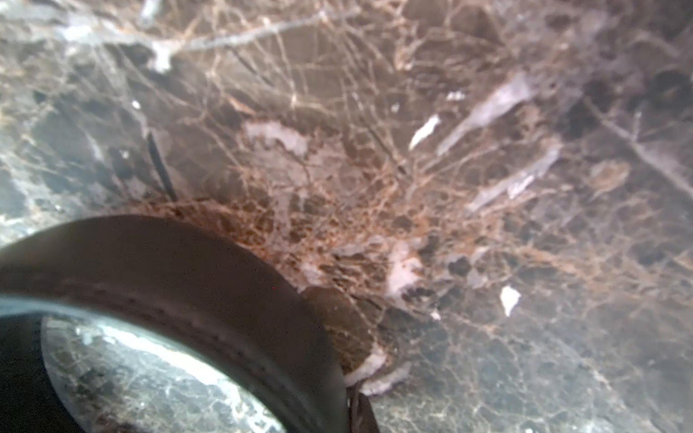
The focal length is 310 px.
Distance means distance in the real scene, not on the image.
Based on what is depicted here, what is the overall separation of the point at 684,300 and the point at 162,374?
0.16m

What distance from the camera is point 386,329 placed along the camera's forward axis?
0.09 metres

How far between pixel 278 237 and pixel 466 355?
6.5 cm

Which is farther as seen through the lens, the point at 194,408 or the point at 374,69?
the point at 194,408

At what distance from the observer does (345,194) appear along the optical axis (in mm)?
81

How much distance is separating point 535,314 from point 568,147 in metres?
0.04

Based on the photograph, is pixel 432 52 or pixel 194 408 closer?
pixel 432 52

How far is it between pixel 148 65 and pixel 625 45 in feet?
0.35

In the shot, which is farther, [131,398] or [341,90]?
[131,398]

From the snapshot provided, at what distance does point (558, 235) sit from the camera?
84 mm

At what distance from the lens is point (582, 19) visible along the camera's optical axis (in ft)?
0.23

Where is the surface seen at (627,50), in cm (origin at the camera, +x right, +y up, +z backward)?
(6.1, 3.4, -7.3)

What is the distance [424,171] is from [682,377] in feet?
0.32

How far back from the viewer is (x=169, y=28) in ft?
0.23

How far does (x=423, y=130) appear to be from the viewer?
7.7cm

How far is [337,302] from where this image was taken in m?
0.09

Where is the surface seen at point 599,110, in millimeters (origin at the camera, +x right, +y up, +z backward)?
(58, 23, -76)

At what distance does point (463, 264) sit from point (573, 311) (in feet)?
0.11

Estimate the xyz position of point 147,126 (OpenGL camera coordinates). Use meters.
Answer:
(-0.051, 0.021, -0.076)

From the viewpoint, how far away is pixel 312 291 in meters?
0.09

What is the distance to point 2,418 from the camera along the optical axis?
0.285 feet
